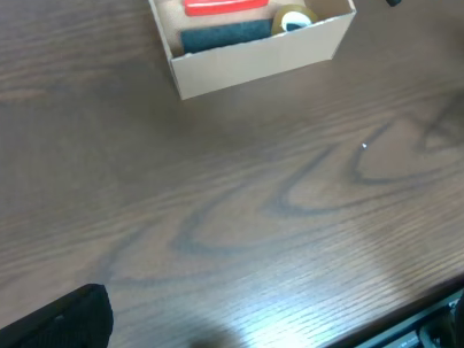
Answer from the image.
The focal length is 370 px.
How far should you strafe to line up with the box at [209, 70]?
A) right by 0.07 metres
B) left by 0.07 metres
B)
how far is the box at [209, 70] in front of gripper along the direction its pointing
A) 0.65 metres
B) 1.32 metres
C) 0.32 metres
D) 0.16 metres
C)
